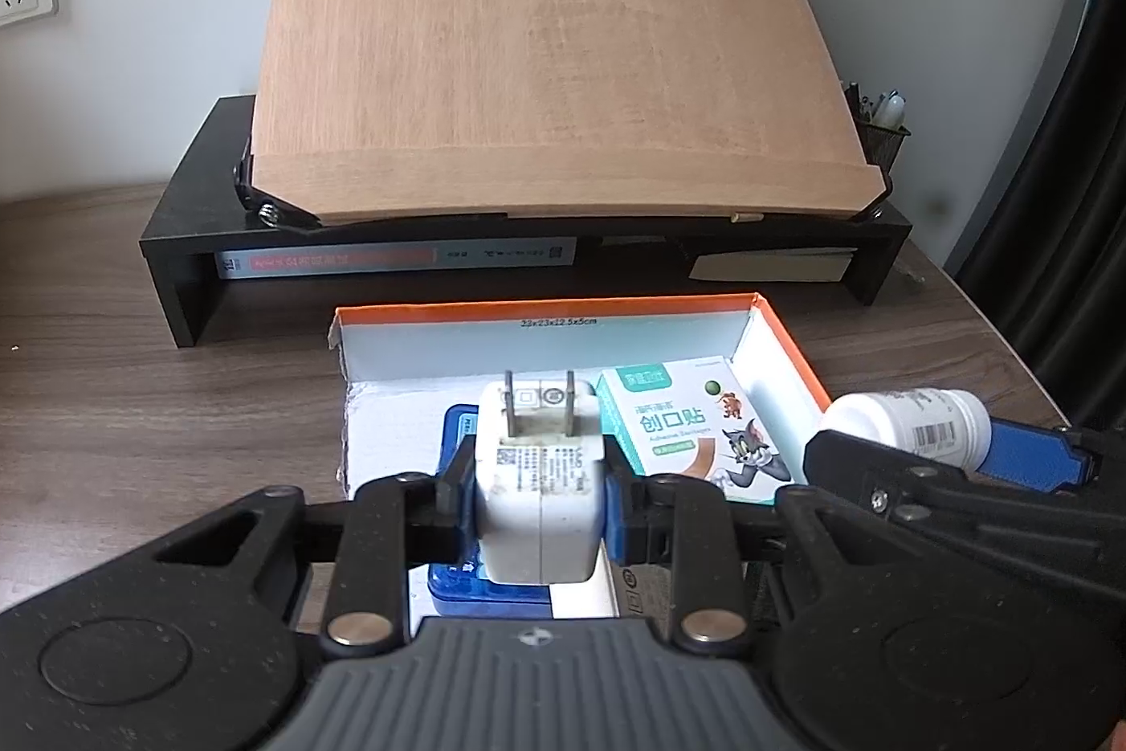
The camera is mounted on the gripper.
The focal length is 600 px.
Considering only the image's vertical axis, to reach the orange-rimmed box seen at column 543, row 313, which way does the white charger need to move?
up
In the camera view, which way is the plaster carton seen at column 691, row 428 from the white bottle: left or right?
left
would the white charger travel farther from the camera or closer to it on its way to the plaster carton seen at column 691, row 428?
farther
